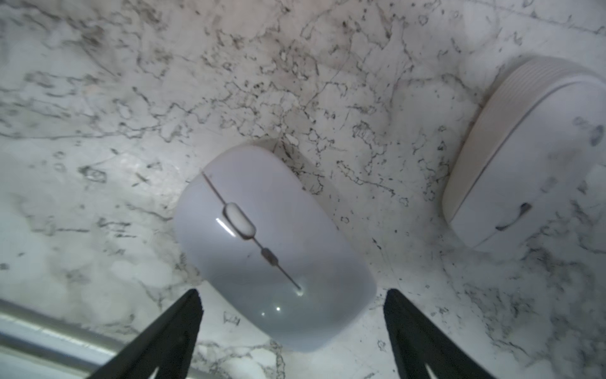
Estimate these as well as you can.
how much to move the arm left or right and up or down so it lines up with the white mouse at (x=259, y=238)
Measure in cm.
Left by 1.5 cm, then up by 3.2 cm.

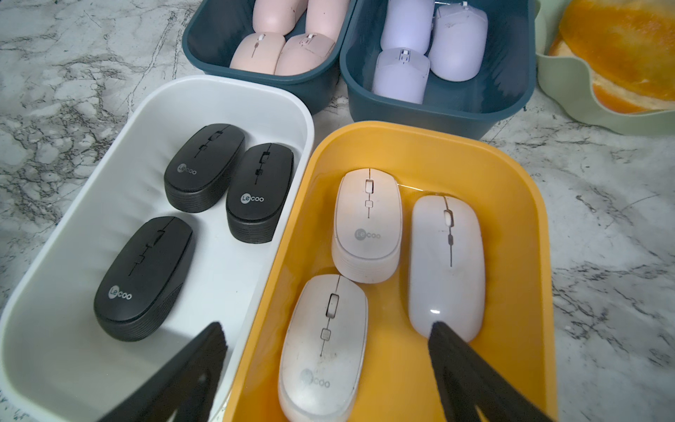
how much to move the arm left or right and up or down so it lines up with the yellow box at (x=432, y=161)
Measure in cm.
Right by 8.6 cm, then up by 2.9 cm.

